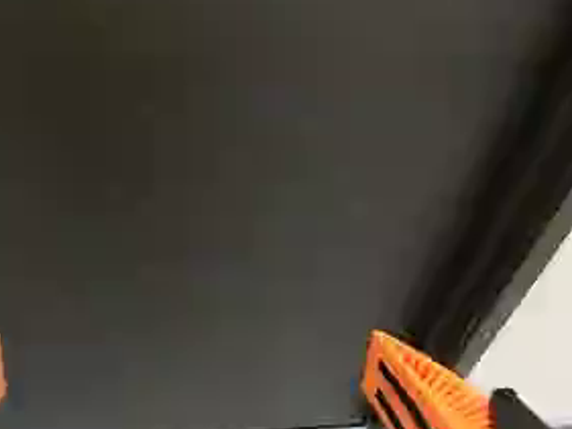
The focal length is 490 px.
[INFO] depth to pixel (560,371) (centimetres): 97
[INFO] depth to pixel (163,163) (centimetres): 57
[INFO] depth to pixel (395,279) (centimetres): 80
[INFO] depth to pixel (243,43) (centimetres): 50
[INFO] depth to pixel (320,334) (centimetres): 85
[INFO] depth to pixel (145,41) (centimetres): 47
